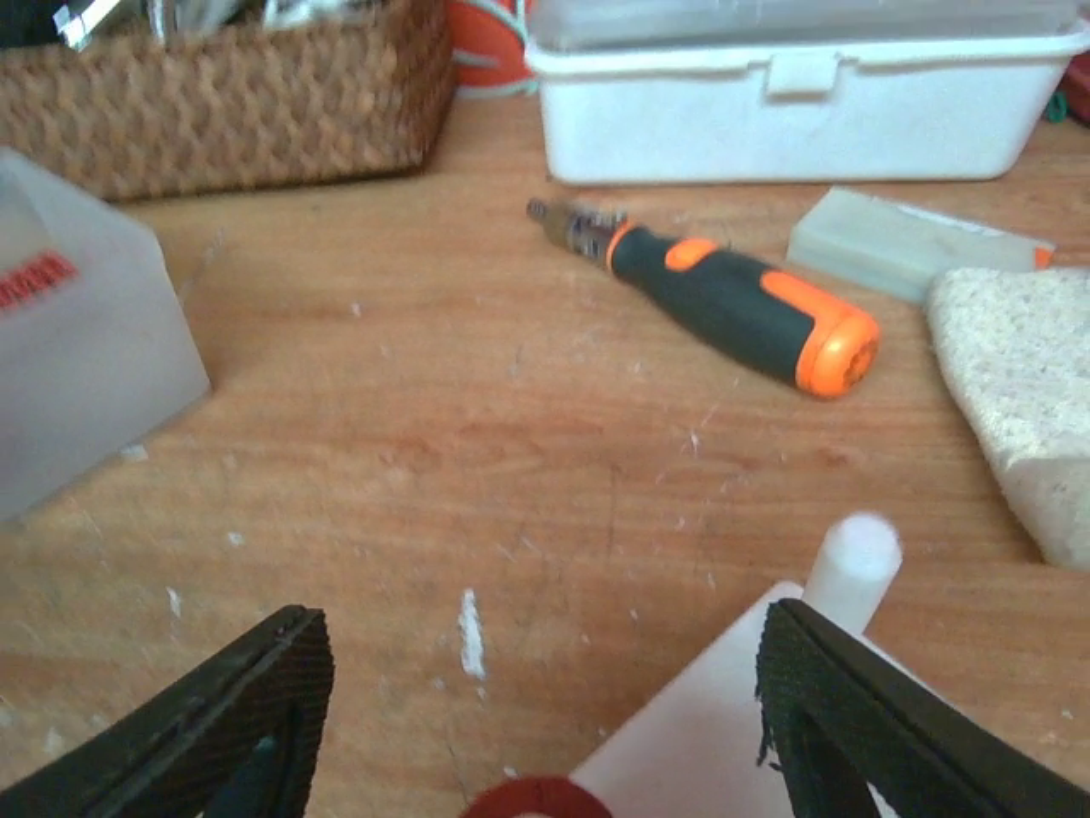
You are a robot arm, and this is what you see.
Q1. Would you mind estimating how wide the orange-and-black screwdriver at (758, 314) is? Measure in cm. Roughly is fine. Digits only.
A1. 3

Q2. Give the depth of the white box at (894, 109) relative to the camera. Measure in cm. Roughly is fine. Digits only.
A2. 32

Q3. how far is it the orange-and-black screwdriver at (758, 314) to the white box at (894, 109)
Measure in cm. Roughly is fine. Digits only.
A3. 17

